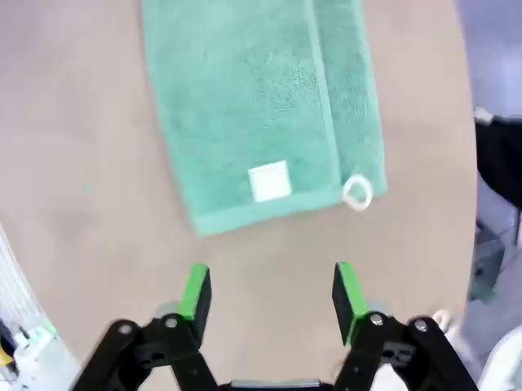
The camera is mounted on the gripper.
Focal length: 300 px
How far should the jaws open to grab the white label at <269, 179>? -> 0.036 m
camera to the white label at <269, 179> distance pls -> 0.274 m
